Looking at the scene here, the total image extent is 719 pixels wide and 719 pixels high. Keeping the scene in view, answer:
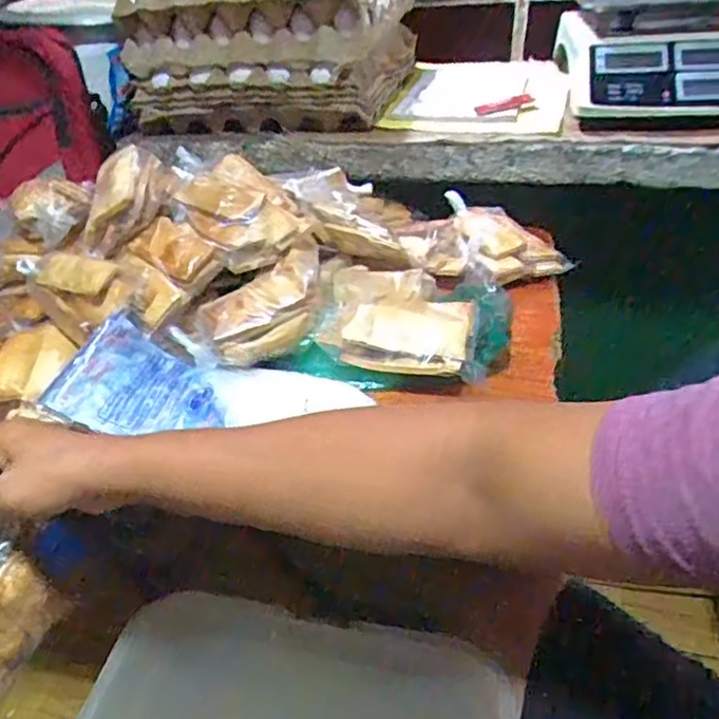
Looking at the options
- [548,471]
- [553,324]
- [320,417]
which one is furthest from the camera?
[553,324]

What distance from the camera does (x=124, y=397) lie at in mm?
504

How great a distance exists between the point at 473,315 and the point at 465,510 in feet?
0.666

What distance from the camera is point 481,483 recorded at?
0.374 metres

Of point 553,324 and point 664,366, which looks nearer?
point 553,324

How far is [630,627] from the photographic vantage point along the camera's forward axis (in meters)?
0.431

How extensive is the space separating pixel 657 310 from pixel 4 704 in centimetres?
112.3

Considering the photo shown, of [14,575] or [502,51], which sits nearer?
[14,575]

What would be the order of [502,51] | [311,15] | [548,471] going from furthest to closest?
[502,51] → [311,15] → [548,471]

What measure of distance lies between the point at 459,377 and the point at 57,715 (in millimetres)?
940

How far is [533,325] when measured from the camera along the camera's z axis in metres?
0.604

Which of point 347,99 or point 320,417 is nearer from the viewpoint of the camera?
point 320,417

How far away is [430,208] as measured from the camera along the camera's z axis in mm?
738

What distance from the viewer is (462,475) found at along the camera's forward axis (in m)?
0.375

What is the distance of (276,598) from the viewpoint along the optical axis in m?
0.579

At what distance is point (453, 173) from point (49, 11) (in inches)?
22.57

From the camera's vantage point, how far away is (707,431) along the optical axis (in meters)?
0.278

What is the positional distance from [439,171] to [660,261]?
9.82 inches

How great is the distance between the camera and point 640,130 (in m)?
0.673

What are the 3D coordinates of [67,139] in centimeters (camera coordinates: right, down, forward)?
(-31.8, -23.9, 70.0)

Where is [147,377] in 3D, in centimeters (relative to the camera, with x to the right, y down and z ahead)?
(-17.1, 1.5, 52.5)

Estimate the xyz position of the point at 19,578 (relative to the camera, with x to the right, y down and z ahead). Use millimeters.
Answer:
(-234, 151, 443)

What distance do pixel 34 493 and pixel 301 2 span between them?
0.547 meters
